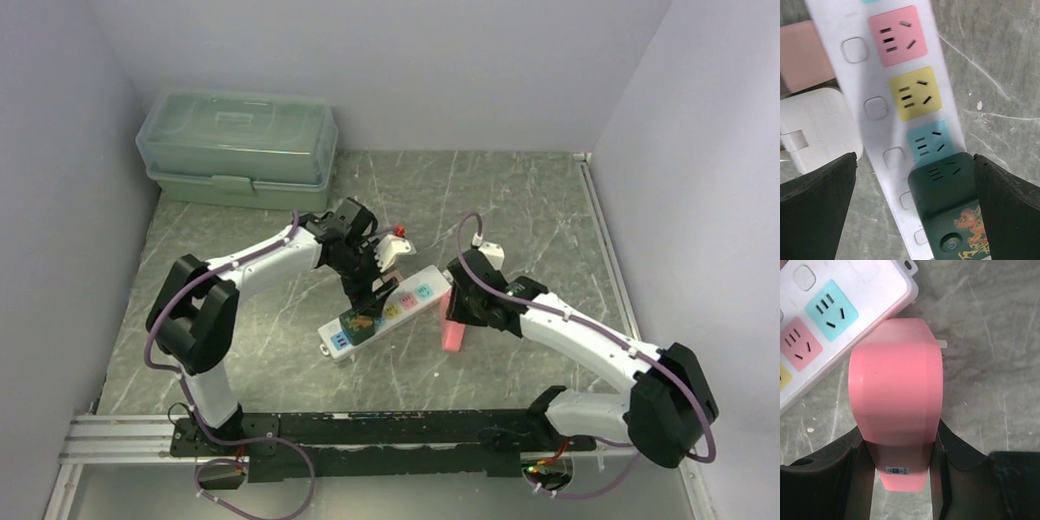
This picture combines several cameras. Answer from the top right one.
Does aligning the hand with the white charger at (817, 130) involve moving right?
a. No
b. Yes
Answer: a
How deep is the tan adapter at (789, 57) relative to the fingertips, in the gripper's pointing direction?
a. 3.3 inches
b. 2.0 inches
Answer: b
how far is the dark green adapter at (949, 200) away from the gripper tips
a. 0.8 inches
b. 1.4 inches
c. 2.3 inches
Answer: b
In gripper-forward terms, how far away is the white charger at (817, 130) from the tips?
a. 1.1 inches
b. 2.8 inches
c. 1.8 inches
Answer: a
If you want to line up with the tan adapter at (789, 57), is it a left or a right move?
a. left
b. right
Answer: a
